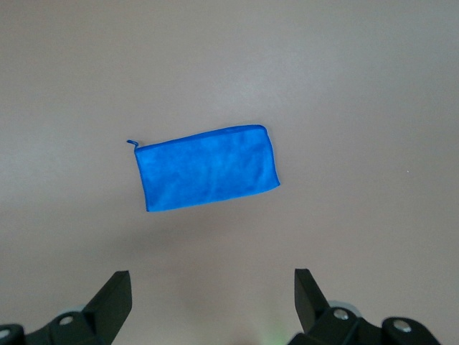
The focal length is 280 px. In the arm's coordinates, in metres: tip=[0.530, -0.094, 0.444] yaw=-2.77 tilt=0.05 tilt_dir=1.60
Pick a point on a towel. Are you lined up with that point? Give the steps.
Towel: pixel (206, 167)
Where the gripper would land: (227, 168)
Offset right in the picture: about -0.045 m
Offset up in the picture: about 0.001 m
Picture right, in the arm's axes = (cos(yaw), sin(yaw)) = (cos(-2.77), sin(-2.77)) = (-0.932, -0.363)
Picture up, in the arm's axes = (-sin(yaw), cos(yaw)) = (0.363, -0.932)
Move = offset right * picture right + offset up * picture up = -0.045 * (-0.932, -0.363) + 0.001 * (0.363, -0.932) = (0.042, 0.015) m
Target = tip + move = (0.530, -0.094) + (0.042, 0.015) = (0.572, -0.079) m
Length of the move = sqrt(0.042^2 + 0.015^2) = 0.045 m
Lined up (within 0.02 m)? 0.045 >= 0.02, so no
